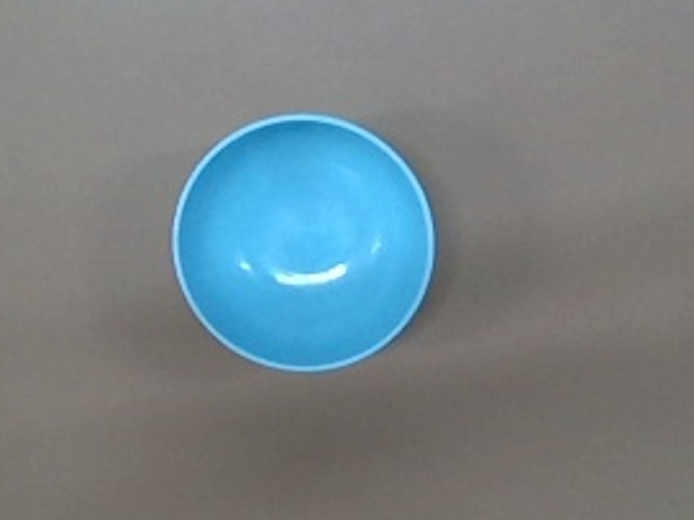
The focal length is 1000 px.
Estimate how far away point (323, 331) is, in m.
0.538
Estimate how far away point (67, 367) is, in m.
0.584
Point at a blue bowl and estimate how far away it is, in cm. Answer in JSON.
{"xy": [300, 224], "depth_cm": 54.8}
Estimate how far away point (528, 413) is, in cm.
57.7
